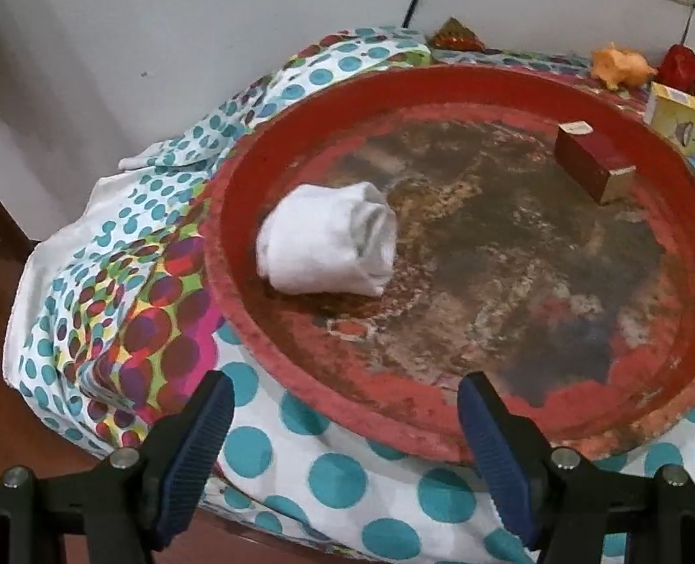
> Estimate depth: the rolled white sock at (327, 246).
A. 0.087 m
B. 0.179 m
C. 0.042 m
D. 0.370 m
B
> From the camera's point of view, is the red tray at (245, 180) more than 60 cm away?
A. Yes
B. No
B
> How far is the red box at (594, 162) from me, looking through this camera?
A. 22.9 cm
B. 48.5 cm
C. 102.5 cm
A
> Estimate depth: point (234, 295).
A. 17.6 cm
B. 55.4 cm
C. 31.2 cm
A
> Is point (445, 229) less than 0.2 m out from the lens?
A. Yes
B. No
B
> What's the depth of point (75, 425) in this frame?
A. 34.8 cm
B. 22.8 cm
A
